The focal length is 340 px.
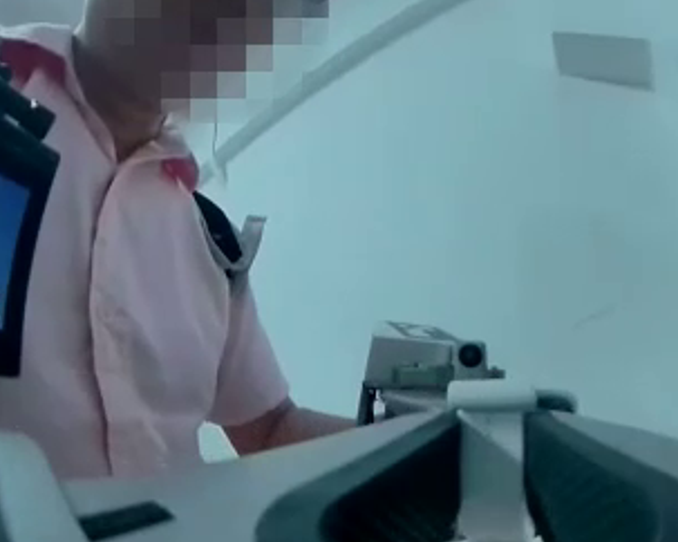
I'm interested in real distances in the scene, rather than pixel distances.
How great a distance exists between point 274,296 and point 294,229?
208mm

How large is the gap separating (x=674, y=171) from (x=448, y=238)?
515 millimetres

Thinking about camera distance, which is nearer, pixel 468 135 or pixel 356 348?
pixel 468 135

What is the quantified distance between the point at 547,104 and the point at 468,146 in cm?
21.7

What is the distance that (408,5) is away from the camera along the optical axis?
911 mm

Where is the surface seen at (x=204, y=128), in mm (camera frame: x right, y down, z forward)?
(-633, -607, 1543)

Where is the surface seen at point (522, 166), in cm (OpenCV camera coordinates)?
(38.4, -23.2, 63.5)

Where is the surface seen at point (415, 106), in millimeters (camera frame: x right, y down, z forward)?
(183, -458, 872)

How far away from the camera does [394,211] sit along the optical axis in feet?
2.767

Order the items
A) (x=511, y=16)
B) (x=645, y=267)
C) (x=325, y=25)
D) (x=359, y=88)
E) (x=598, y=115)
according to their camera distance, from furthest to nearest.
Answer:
(x=325, y=25) → (x=359, y=88) → (x=511, y=16) → (x=598, y=115) → (x=645, y=267)

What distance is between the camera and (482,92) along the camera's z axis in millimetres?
739

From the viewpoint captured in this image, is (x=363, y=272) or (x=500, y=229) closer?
(x=500, y=229)

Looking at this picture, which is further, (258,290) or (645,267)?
(258,290)

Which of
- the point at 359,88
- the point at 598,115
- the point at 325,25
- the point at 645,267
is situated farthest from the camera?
the point at 325,25

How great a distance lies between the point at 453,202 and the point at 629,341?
48.8 centimetres

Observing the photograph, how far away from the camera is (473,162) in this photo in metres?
0.719

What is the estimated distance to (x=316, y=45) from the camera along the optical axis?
1.171 m

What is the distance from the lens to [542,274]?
574 millimetres

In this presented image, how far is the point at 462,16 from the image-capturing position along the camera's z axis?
0.839m

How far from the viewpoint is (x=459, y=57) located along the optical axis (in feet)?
2.660

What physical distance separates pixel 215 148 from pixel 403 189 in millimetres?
943

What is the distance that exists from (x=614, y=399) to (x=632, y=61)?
0.697m

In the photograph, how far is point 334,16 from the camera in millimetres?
1156
